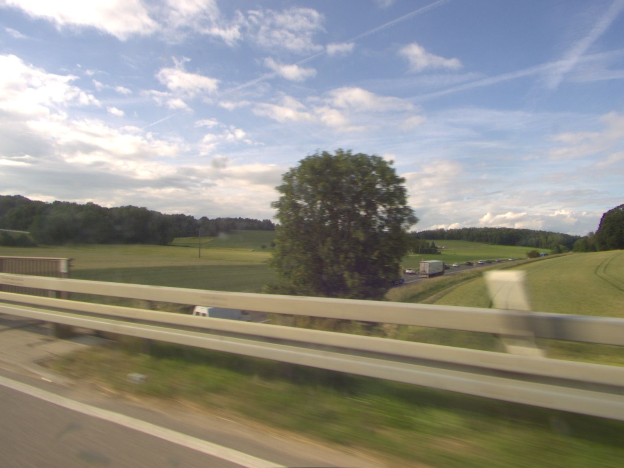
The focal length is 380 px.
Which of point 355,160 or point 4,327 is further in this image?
point 355,160

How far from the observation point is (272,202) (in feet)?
84.6

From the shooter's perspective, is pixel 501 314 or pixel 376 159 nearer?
pixel 376 159

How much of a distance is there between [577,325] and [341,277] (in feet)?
74.4

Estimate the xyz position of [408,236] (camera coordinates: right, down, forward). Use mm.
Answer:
(6291, 153, 24752)

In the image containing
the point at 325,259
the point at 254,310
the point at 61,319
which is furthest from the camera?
the point at 254,310

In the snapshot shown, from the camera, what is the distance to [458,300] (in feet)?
165

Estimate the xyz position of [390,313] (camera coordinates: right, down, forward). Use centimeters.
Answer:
(897, 872, 4347)

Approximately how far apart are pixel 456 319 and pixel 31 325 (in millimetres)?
37265

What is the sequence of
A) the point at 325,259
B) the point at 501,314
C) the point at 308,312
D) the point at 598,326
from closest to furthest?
the point at 308,312 → the point at 325,259 → the point at 598,326 → the point at 501,314

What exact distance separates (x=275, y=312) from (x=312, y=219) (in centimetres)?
718

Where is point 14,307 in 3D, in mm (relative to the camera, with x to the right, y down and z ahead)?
(-5229, 1242, 6718)

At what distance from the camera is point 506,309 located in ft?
138

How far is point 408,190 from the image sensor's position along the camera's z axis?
82.0ft

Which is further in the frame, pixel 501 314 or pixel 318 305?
pixel 501 314

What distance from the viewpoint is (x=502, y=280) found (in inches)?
3022

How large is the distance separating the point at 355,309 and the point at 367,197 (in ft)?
22.7

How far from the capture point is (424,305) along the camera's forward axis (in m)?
49.3

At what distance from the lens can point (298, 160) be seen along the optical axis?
24259 millimetres

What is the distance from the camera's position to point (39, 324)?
19.7ft

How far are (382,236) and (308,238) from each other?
6678 mm

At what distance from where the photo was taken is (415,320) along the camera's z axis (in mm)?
37175

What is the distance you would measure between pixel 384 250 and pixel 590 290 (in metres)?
47.0
